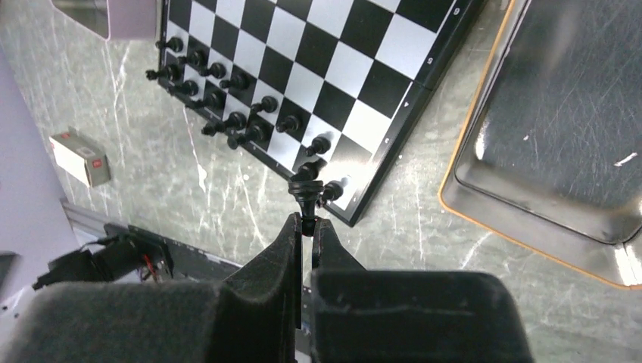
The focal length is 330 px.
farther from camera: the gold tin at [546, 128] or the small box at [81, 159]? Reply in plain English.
Of the gold tin at [546, 128] and the small box at [81, 159], the camera is farther from the small box.
